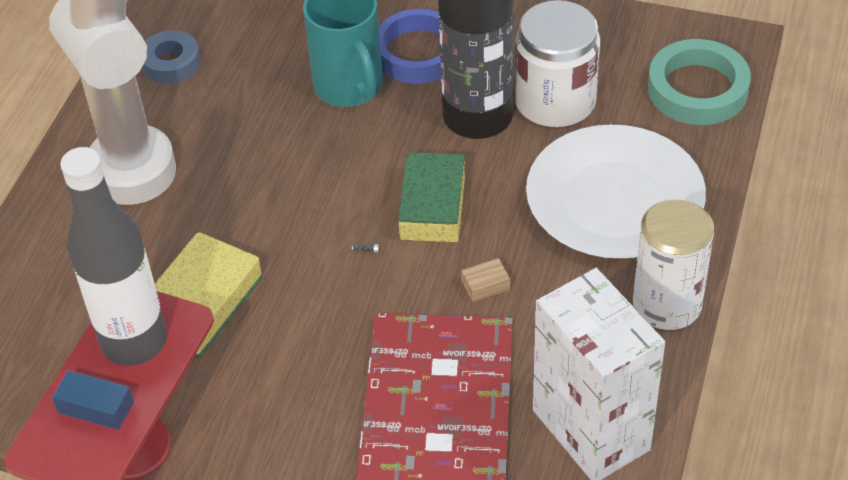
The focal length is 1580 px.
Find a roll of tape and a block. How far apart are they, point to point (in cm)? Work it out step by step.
Roll of tape: at (401, 27), depth ≈ 177.8 cm
Block: at (93, 400), depth ≈ 132.8 cm
Offset in the image plane ≈ 45.2 cm
Depth offset = 177.8 - 132.8 = 45.0 cm
Total distance = sqrt(offset in the image plane^2 + depth offset^2) = sqrt(45.2^2 + 45.0^2) = 63.8 cm
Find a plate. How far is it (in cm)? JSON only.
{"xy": [608, 186], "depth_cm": 162.1}
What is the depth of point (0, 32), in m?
2.895
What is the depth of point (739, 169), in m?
1.635
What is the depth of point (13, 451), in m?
1.326
